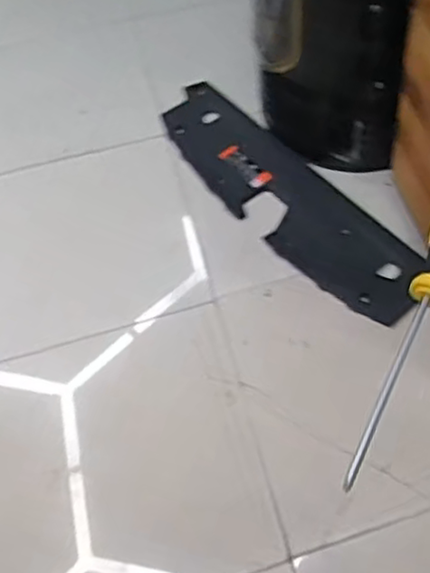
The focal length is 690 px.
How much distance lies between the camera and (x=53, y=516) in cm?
158.9

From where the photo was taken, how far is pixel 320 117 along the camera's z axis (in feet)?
5.88

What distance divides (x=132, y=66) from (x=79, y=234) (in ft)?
2.06

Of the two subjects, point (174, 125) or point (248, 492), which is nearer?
point (248, 492)

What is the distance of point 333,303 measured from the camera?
1.68 metres

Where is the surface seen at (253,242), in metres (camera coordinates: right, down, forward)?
(0.103, -0.118, 1.791)

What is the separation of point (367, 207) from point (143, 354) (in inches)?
27.91

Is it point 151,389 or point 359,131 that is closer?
point 151,389

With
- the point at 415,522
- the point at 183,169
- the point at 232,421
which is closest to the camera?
the point at 415,522

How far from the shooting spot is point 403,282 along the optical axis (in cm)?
166.5

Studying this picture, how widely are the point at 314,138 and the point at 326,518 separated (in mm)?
973

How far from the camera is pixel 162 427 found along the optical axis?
155.5 centimetres

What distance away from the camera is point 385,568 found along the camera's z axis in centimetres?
137.3

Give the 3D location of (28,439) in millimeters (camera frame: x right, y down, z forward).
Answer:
(-411, 334, 1659)

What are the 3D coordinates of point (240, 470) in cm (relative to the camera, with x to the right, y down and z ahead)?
(5.8, 38.1, 151.8)

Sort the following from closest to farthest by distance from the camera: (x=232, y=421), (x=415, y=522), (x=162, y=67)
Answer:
(x=415, y=522) → (x=232, y=421) → (x=162, y=67)

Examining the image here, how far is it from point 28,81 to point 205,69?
0.67 meters

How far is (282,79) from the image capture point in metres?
1.74

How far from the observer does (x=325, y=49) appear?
1590 millimetres

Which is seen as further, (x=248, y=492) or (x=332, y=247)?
(x=332, y=247)

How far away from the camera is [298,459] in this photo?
1504mm

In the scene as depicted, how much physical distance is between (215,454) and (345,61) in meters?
0.95

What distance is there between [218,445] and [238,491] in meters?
0.10
